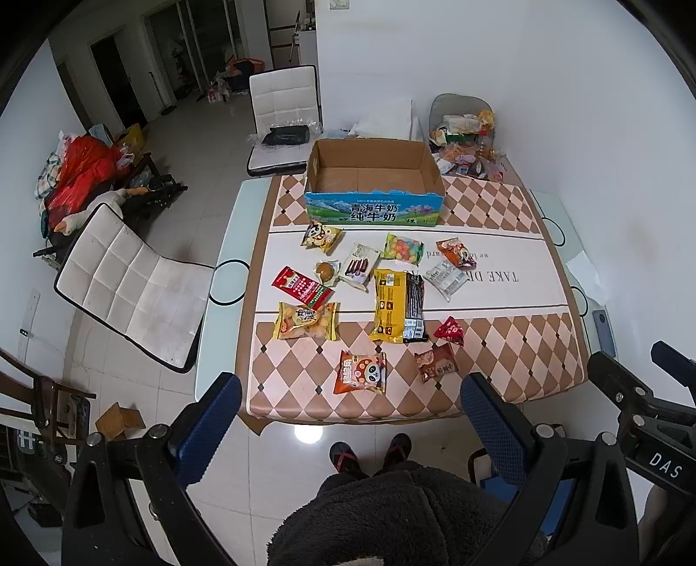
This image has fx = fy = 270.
By my estimate, the surface at (256, 116) is 1256 millimeters from the camera.
By my estimate, the surface at (214, 120) is 2362 millimeters from the camera.
By my estimate, the surface at (398, 449) is 987 millimeters from the camera.
